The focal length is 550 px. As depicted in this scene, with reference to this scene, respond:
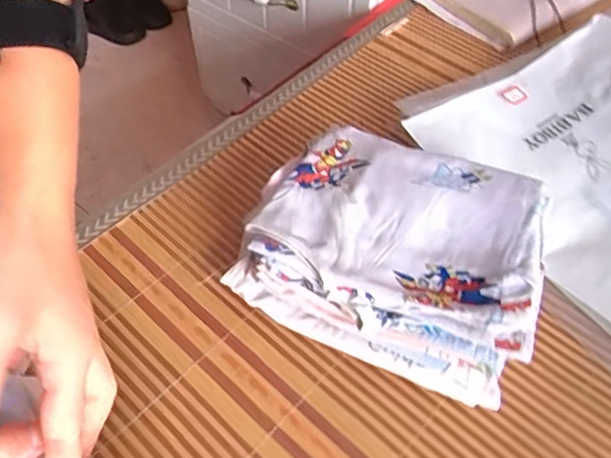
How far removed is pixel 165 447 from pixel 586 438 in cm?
29.9

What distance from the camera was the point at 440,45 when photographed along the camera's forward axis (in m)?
0.692

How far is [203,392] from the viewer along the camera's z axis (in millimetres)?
411

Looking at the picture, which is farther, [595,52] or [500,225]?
[595,52]

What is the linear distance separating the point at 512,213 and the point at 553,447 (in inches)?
6.67

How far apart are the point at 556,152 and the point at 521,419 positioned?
27.6cm

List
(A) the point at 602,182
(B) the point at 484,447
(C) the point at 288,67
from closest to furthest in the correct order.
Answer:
(B) the point at 484,447, (A) the point at 602,182, (C) the point at 288,67

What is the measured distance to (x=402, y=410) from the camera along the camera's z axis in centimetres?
40.3

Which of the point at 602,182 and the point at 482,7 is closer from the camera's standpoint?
the point at 602,182

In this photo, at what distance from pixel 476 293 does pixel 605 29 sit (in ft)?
1.293

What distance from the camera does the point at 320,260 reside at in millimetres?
401

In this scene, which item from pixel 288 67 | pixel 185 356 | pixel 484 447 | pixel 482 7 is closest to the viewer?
pixel 484 447

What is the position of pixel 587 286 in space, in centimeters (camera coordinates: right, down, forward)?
(23.2, 4.8, 45.2)

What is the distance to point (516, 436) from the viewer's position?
0.392 metres

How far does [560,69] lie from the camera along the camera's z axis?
1.920 ft

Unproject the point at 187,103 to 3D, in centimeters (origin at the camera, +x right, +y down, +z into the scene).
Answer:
(-28.1, -29.7, 129.9)

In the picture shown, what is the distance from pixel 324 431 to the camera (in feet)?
1.294

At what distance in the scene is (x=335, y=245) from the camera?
0.416 m

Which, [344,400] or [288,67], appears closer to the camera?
[344,400]

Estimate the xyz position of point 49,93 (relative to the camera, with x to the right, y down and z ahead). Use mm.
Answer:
(-107, -56, 229)

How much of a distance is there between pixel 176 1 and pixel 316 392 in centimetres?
125.5

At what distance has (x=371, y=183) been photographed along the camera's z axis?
44.3 centimetres

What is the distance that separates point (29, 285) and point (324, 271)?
8.64 inches
